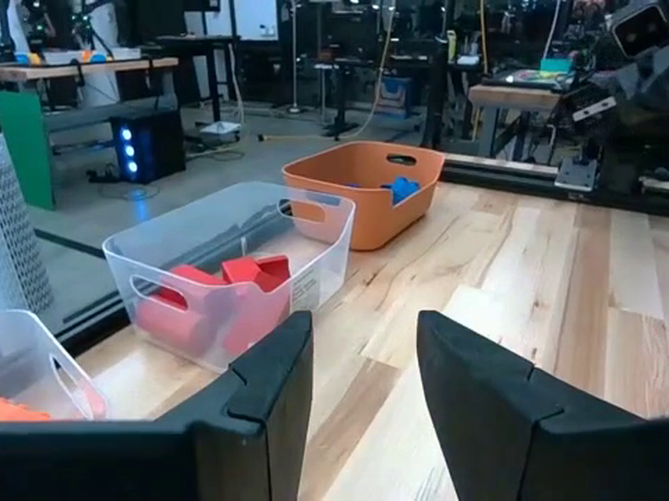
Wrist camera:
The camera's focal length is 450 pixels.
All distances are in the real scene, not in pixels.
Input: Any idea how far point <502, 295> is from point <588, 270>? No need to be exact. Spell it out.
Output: eleven centimetres
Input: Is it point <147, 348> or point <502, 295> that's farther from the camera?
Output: point <502, 295>
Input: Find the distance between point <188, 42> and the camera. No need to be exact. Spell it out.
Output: four hundred twenty centimetres
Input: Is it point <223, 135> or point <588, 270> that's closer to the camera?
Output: point <588, 270>
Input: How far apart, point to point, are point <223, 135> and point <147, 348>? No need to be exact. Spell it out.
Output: four hundred thirty-three centimetres
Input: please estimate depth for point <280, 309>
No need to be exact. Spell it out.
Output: thirty-five centimetres
